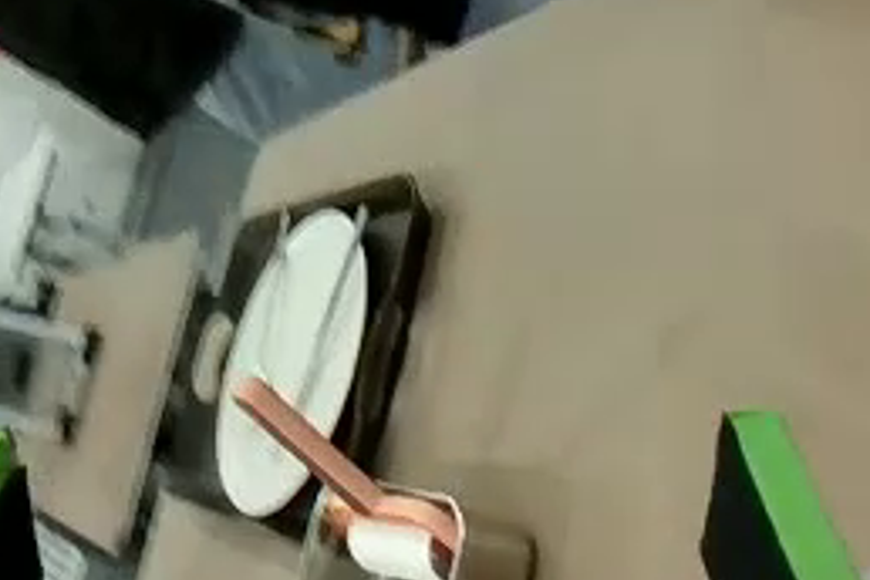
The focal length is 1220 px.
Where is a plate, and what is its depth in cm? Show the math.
Pixel: (301, 325)
Endpoints: (253, 517), (329, 209)
Size in the image = √((329 - 253)² + (517 - 209)²) = 317 px
Physical size ≈ 25.9 cm
Distance from the camera = focal length × physical size / size in the image = 1220 × 25.9 / 317 = 99.7 cm
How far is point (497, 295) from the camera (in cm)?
76.8
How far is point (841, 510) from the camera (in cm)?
46.4
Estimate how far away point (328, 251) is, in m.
0.990
